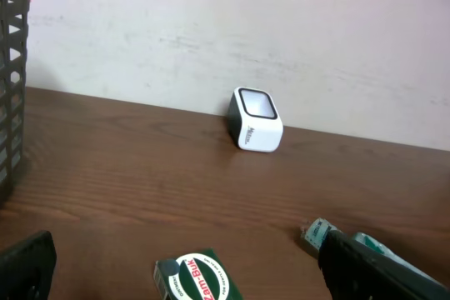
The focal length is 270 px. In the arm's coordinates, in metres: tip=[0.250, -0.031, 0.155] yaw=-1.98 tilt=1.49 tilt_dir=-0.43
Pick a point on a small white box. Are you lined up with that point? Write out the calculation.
Small white box: at (257, 119)
Where the gripper would land if lowered straight down: below the image
Error right in the image ≈ 0.151 m
Error up in the image ≈ 0.391 m
Image right, in the arm's axes = (cos(yaw), sin(yaw)) = (cos(-1.98), sin(-1.98)) = (-0.398, -0.917)
Image up, in the arm's axes = (-sin(yaw), cos(yaw)) = (0.917, -0.398)
Move = error right · image right + error up · image up = 0.151 · (-0.398, -0.917) + 0.391 · (0.917, -0.398) = (0.298, -0.294) m
Target = tip + move = (0.250, -0.031) + (0.298, -0.294) = (0.548, -0.325) m
Length of the move = √(0.298² + (-0.294)²) = 0.419 m
Lined up (within 0.02 m)? 0.419 ≥ 0.02, so no
